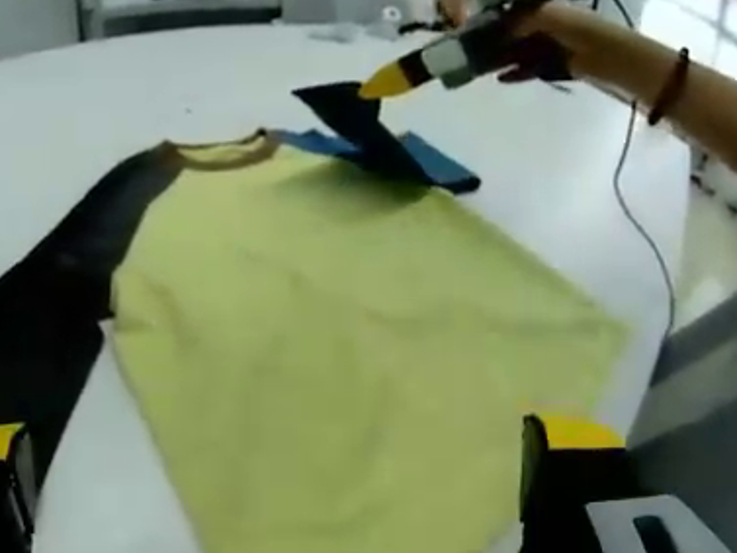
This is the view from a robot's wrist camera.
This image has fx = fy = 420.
far object point (448,196) vs point (14,360) - Point (448,196)
point (206,127) observed depth - 17.5 in
dist point (206,127) to point (14,360) - 14.3 in
camera depth of point (421,483) - 8.0 in
Distance (point (243,241), point (100,323)) - 4.9 in
distance from point (421,483) to point (376,200) - 10.4 in
